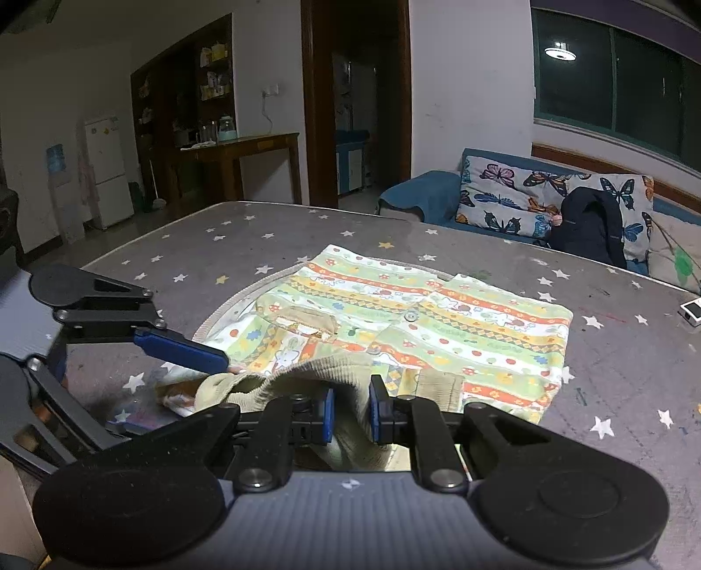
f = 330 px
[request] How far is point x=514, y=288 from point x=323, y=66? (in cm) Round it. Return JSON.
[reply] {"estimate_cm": 251}
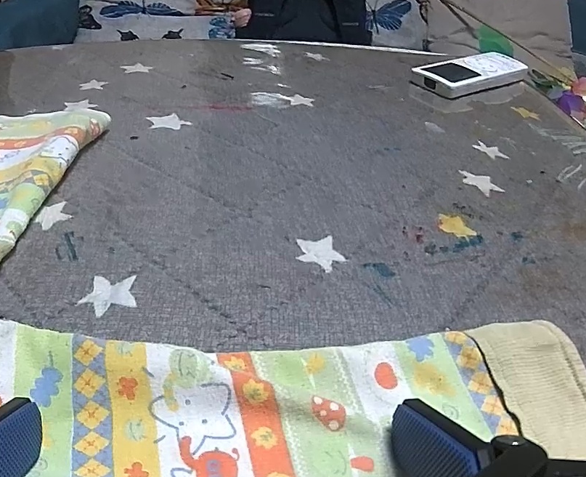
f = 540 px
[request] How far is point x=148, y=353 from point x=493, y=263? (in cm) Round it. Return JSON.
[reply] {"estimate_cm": 15}
